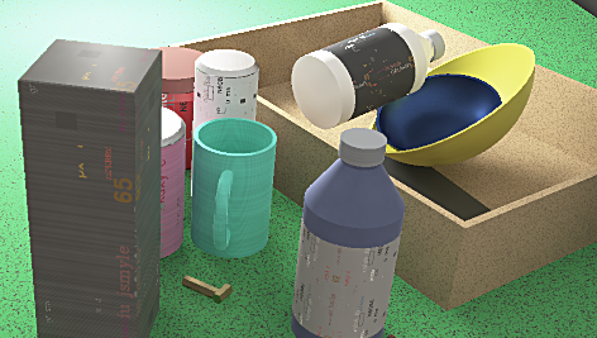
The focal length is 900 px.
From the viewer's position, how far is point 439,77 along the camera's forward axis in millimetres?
898

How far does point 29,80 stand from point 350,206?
0.217 metres

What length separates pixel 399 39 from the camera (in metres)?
0.839

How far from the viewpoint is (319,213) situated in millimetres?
595

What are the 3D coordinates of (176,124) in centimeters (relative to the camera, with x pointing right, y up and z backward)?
(-9.3, 3.4, -69.0)

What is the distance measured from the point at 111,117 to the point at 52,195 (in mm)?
70

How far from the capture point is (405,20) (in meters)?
1.069

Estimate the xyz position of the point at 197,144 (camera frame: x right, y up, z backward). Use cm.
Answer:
(-7.8, 1.9, -70.0)

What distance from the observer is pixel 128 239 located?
21.85 inches

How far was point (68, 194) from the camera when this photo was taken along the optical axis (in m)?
0.544

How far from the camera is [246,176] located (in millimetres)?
698

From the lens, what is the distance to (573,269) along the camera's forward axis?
76.5 cm

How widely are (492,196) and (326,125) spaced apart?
0.167 metres
